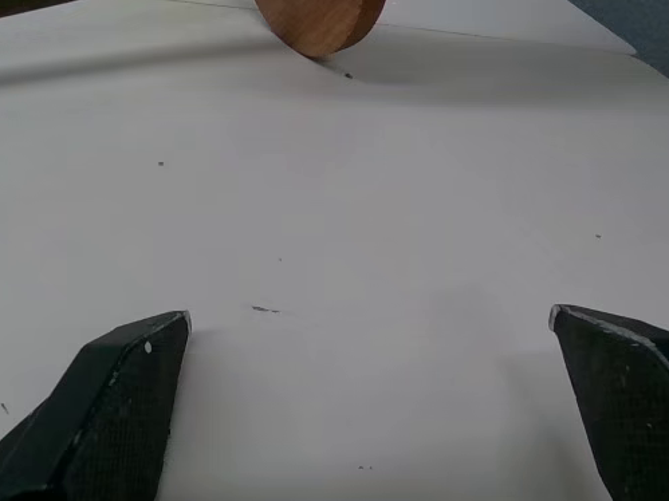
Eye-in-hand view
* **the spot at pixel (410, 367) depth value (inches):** 4.5
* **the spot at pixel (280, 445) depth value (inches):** 3.8
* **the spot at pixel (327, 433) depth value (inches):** 3.9
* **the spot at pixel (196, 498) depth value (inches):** 3.4
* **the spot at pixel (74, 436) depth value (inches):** 2.3
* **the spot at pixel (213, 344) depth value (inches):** 4.3
